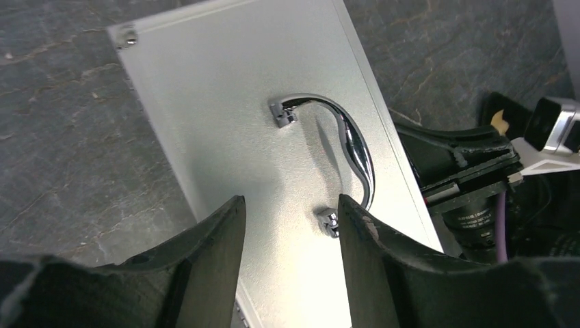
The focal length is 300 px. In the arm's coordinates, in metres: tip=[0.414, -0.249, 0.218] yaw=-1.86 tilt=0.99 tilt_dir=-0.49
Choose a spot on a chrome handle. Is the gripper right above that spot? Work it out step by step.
Chrome handle: pixel (282, 105)
Going straight down, the gripper lands at: (271, 199)
Gap right in the image ≈ 0.006 m
Gap up in the image ≈ 0.060 m
Image right, in the arm's axes = (cos(yaw), sin(yaw)) = (cos(-1.86), sin(-1.86)) = (-0.285, -0.958)
Image up, in the arm's axes = (-sin(yaw), cos(yaw)) = (0.958, -0.285)
Move = gap right × image right + gap up × image up = 0.006 × (-0.285, -0.958) + 0.060 × (0.958, -0.285) = (0.056, -0.023) m
Target = tip + move = (0.414, -0.249) + (0.056, -0.023) = (0.470, -0.272) m
Length of the move = √(0.056² + (-0.023)²) = 0.061 m
Lined up (within 0.02 m)? 0.061 ≥ 0.02, so no
